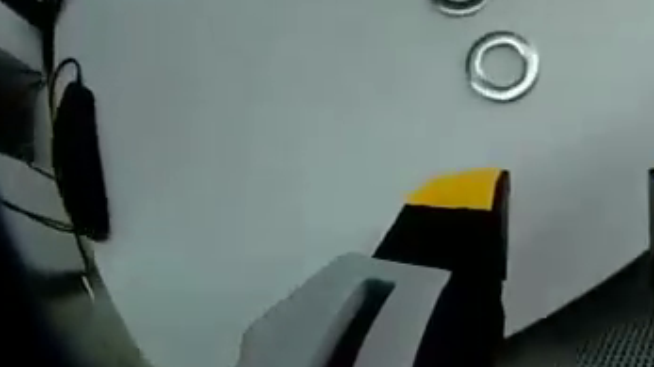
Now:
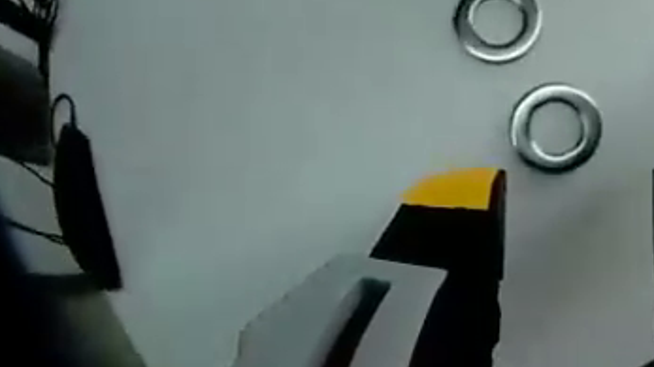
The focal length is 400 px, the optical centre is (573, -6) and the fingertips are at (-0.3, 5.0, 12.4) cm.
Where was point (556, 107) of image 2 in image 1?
[504, 49]
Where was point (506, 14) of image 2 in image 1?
out of view
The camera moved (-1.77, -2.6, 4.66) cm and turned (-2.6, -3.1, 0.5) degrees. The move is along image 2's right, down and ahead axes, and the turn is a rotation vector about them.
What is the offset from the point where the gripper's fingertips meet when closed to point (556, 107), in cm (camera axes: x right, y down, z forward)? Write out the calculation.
Same point in image 1: (504, 49)
Lens distortion: small
Without the rotation = (504, 49) rotated by (2.6, 3.1, -0.5) degrees = (527, 31)
Parallax in y = 31 - 107 = -76 px
Pixels from centre = 31 - (-6) = 37 px
Depth = (focal length * move down - pixels from centre * move ahead) / parallax = (400 * (-2.6) - 37 * 4.66) / (-76) = (-1040 - 172.42) / (-76) = -1212.42 / (-76) = 16.0 cm
Right of the camera = (x - centre x) * depth / focal length = (556 - 573) * 16.0 / 400 = -0.7 cm
Down from the camera = (y - centre y) * depth / focal length = (107 - (-6)) * 16.0 / 400 = 4.5 cm
Offset = (right, down, depth) - fingertips = (-0.7, 4.5, 16.0) - (-0.3, 5.0, 12.4) = (-0.4, -0.5, 3.6) cm
Between the fingers? no
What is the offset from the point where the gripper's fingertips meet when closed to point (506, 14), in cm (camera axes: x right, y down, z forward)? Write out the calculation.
Same point in image 1: out of view, so can't triangulate
Depth by eye ≈ 16.9 cm
Right of the camera = (x - centre x) * depth / focal length = (506 - 573) * 16.9 / 400 = -2.8 cm
Down from the camera = (y - centre y) * depth / focal length = (14 - (-6)) * 16.9 / 400 = 0.8 cm
Offset = (right, down, depth) - fingertips = (-2.8, 0.8, 16.9) - (-0.3, 5.0, 12.4) = (-2.5, -4.2, 4.5) cm
Between the fingers? no
